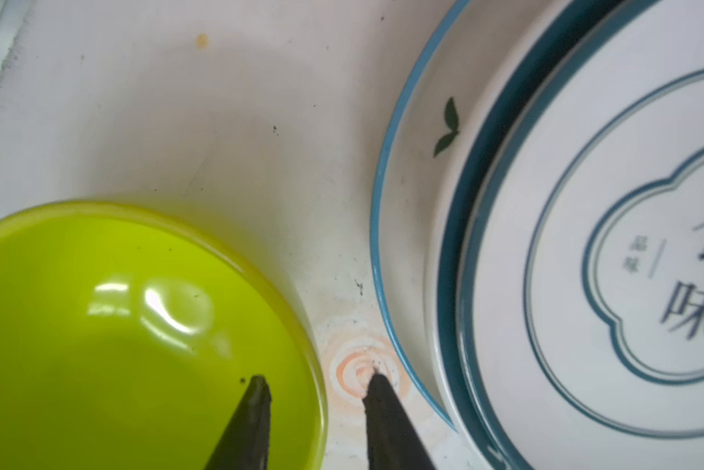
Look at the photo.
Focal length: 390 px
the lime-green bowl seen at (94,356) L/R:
Left.
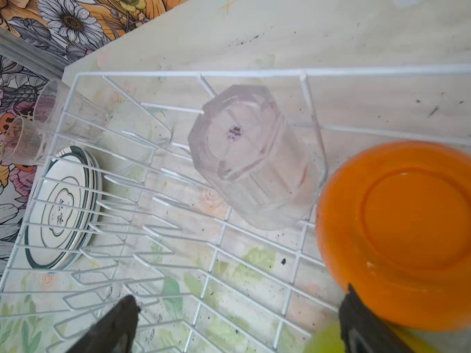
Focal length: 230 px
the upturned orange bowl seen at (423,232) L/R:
Right.
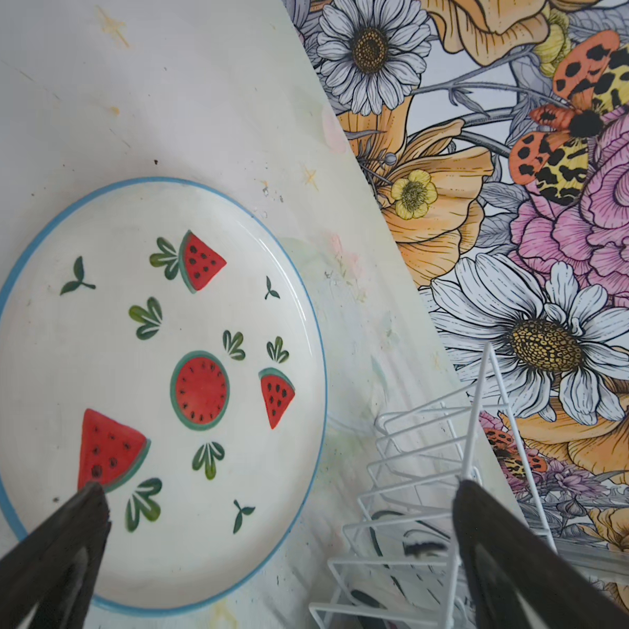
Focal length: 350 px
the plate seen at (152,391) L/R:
Left.
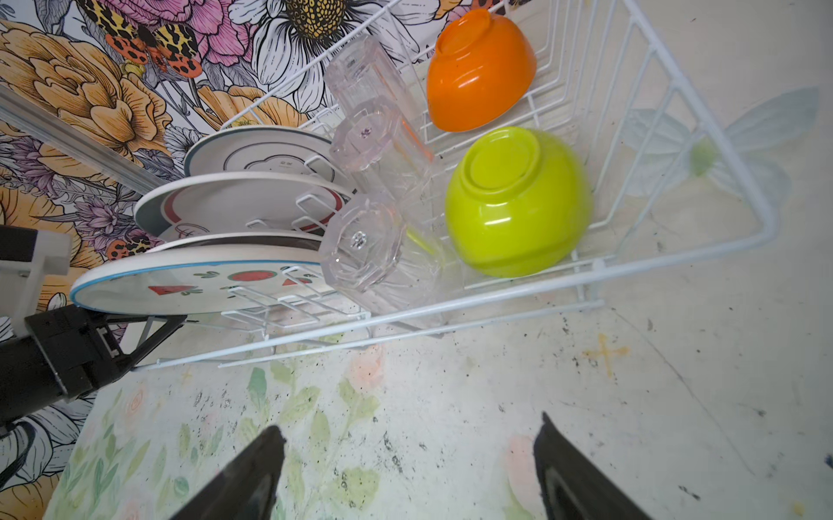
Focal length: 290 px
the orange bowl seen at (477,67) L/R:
Right.
